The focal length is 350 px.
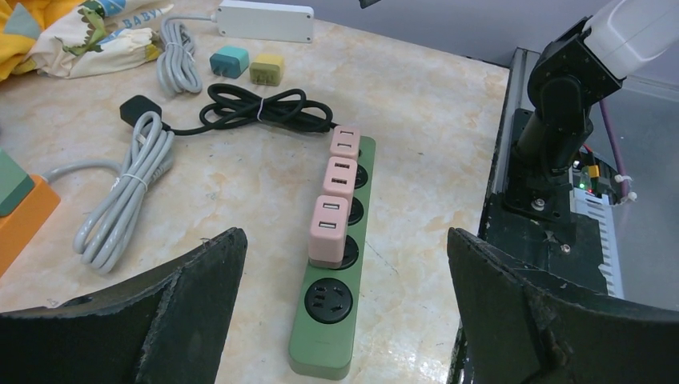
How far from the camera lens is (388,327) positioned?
28.4 cm

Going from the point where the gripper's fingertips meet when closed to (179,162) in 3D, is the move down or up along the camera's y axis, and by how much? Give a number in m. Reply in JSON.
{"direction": "up", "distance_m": 0.052}

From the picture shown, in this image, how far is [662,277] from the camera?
0.33 meters

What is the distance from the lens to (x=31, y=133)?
40.0 cm

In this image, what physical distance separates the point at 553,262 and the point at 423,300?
13.8 centimetres

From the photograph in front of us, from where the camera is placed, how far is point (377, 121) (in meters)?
0.46

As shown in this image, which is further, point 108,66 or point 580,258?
point 108,66

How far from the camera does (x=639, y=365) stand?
2.15 inches

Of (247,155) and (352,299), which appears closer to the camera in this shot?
(352,299)

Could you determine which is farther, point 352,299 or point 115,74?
point 115,74

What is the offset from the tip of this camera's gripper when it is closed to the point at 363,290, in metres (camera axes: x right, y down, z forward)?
(0.016, 0.068, 0.154)

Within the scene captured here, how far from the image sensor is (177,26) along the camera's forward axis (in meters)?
0.52

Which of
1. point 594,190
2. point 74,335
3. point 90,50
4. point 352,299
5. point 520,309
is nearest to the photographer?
point 74,335

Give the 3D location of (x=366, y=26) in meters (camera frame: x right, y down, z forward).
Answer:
(0.043, -0.333, 0.695)

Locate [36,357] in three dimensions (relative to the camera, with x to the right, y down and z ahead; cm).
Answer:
(-4.7, 2.5, 5.2)

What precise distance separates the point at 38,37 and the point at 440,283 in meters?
0.58

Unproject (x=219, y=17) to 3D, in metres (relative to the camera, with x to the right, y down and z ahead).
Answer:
(-0.208, -0.291, 0.570)

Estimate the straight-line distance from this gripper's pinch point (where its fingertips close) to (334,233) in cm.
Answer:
10.0

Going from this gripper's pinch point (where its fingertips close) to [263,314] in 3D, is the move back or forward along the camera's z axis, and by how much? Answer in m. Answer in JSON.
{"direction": "forward", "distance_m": 0.134}

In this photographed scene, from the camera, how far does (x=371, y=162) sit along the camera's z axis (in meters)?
0.37

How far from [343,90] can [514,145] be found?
244 millimetres

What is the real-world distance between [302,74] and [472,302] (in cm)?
47.5

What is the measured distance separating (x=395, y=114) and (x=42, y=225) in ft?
1.34

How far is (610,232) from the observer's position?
0.36 meters

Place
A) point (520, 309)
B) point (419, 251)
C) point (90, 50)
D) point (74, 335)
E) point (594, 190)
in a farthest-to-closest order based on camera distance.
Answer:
point (90, 50), point (594, 190), point (419, 251), point (520, 309), point (74, 335)

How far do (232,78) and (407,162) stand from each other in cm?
28.8

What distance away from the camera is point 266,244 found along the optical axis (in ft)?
1.07
